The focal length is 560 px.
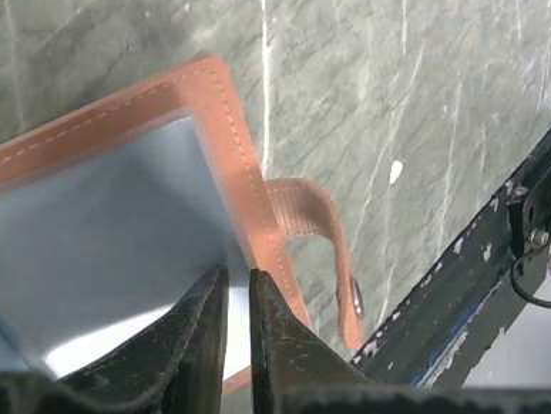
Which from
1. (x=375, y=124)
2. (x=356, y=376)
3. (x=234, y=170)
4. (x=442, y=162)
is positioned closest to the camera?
(x=356, y=376)

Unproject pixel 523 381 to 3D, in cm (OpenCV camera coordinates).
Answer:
(21.1, 14.9, 47.5)

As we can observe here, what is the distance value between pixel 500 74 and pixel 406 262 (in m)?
0.112

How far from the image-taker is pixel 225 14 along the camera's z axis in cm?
16.3

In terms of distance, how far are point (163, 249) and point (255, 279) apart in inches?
1.20

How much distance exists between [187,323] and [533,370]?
0.465m

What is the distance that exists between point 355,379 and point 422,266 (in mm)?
220

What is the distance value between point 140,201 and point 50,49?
0.043 meters

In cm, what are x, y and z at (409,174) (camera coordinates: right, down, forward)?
(6.1, -1.5, 25.7)

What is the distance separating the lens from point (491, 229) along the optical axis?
0.339 m

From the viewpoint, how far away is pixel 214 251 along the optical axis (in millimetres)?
156

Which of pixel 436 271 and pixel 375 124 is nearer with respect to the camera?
pixel 375 124

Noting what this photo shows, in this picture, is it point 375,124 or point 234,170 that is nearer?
point 234,170

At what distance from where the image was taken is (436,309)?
1.031 ft

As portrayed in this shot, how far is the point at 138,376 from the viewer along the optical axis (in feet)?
0.268

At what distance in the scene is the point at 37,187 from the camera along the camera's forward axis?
0.137m

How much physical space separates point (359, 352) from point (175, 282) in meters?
0.079

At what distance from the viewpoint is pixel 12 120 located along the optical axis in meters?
0.128

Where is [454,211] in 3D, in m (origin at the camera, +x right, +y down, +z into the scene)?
(0.096, 0.002, 0.300)

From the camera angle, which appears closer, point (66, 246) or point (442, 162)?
point (66, 246)

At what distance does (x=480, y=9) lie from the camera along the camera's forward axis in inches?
10.33

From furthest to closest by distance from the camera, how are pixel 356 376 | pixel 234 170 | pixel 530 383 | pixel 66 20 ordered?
1. pixel 530 383
2. pixel 234 170
3. pixel 66 20
4. pixel 356 376

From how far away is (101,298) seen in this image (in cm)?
16.0
